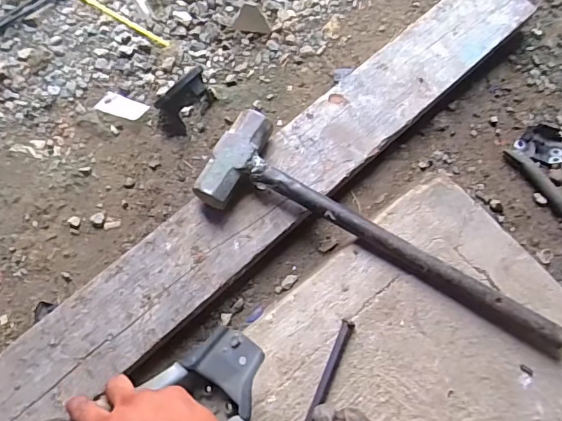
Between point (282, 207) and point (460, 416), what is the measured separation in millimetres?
425

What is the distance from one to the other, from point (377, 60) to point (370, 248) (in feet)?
1.279

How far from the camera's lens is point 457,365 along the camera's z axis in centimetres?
73.9

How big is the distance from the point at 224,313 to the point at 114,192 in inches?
11.97

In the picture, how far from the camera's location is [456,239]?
2.598 ft

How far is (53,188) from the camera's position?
2.840 feet

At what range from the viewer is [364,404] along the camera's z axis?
28.04 inches

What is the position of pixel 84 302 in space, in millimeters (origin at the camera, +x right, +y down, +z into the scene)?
(-315, 146, 753)

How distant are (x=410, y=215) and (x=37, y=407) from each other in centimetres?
65.4

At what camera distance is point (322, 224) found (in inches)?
33.85

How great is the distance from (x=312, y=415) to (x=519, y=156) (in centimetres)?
63.4

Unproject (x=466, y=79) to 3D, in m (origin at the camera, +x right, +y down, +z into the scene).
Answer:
(0.385, -0.272, 0.951)

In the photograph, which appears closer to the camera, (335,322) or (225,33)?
(335,322)

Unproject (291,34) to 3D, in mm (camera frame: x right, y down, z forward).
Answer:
(22, -387, 999)

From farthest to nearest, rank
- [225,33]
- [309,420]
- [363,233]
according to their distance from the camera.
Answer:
1. [225,33]
2. [363,233]
3. [309,420]

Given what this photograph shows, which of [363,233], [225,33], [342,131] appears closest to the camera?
[363,233]

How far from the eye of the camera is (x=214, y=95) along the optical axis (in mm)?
928

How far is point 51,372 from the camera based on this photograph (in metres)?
0.719

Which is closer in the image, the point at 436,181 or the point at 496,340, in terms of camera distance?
the point at 496,340

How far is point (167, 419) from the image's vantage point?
1.421 ft

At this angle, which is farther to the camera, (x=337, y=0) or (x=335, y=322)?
(x=337, y=0)

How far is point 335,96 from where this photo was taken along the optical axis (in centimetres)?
88.3

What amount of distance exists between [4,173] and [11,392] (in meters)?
0.398
